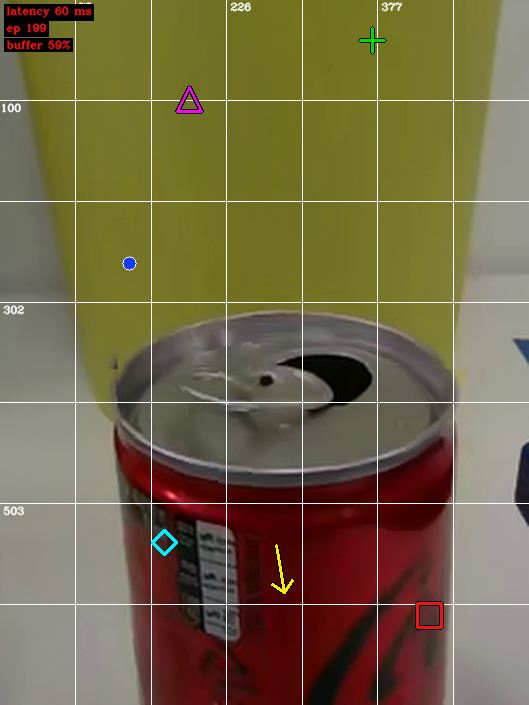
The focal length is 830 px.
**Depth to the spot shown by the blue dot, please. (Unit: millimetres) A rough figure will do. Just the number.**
279

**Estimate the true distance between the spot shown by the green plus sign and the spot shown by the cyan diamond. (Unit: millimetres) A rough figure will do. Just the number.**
173

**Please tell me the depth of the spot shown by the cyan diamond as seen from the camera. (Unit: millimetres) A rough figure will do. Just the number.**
116

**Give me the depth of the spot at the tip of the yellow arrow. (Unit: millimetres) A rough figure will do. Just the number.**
112

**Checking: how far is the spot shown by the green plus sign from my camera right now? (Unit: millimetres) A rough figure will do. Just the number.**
235

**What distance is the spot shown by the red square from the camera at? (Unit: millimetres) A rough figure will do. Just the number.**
126

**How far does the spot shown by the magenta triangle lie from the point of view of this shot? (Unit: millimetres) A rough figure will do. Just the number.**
238

